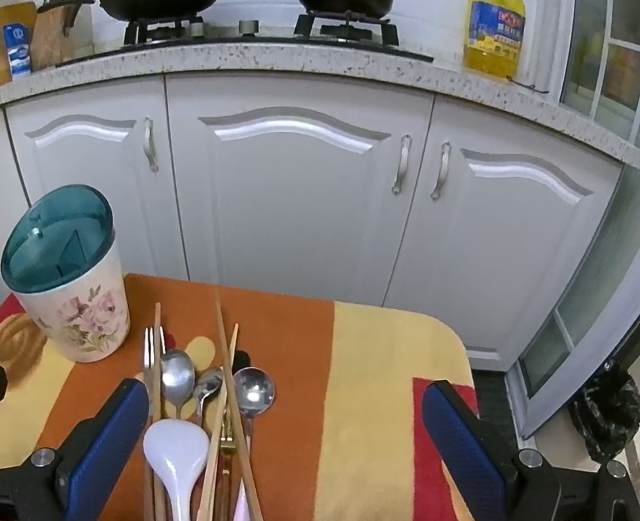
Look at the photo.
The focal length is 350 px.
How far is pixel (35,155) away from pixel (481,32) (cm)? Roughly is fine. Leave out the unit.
116
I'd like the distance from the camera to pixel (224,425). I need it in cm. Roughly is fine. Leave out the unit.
26
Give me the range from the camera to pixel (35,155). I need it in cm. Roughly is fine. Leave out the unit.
58
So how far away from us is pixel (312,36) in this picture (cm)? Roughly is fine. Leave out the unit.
70
